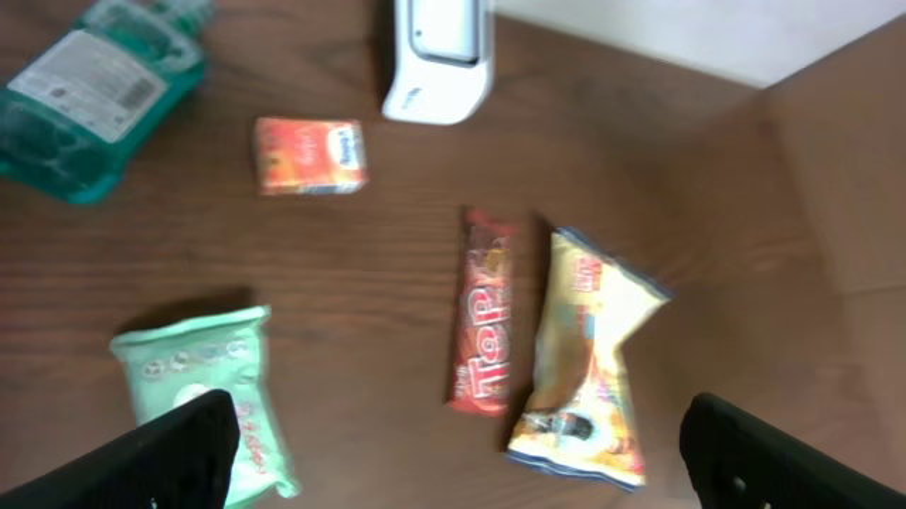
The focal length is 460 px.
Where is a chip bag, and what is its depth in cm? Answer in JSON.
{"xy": [574, 440], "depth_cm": 39.1}
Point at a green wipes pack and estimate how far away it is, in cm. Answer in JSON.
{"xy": [190, 358], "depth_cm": 27.3}
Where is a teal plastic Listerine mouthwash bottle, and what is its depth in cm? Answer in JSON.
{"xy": [92, 96], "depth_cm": 27.9}
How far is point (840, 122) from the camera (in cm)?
81.5
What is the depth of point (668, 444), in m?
0.510
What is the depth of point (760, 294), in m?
0.696
